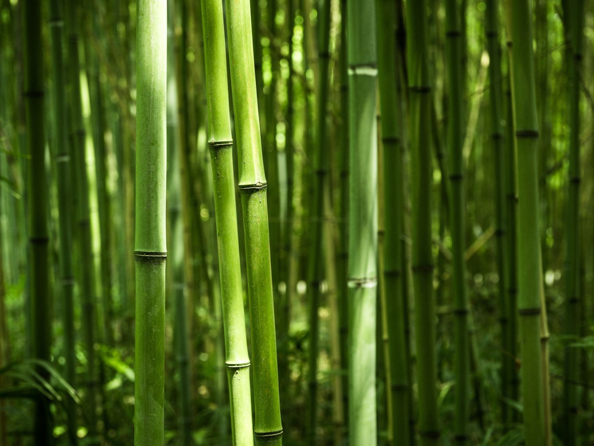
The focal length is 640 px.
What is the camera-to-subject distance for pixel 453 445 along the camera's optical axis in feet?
4.36

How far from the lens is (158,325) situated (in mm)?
580

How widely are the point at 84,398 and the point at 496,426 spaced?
1083mm

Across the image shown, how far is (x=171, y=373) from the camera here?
86.0 inches

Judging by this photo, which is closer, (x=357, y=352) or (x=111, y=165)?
(x=357, y=352)

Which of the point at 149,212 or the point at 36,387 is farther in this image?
the point at 36,387

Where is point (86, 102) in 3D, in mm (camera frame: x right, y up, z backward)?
(-531, 306, -1642)

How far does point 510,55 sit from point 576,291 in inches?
35.0

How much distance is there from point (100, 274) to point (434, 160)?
1.44 m

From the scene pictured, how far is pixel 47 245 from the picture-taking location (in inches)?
43.1

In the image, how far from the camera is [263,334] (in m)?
0.59

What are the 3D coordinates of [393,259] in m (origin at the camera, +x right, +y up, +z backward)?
(0.13, -0.05, -0.84)

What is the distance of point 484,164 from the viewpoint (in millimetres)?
3413

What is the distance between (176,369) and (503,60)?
1.63 meters

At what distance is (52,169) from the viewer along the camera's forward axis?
2520mm

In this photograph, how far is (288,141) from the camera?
1.73 metres

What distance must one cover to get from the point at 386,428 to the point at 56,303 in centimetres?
229

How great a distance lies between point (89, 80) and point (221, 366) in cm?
129

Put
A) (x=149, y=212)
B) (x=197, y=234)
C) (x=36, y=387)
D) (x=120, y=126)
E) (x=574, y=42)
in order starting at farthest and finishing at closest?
(x=120, y=126) > (x=197, y=234) > (x=574, y=42) > (x=36, y=387) > (x=149, y=212)

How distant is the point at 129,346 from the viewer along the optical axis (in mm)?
2710

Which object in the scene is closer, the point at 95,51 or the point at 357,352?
the point at 357,352

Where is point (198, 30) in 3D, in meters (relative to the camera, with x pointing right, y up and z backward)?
(-0.31, 0.61, -2.03)

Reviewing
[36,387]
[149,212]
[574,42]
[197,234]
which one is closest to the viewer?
[149,212]
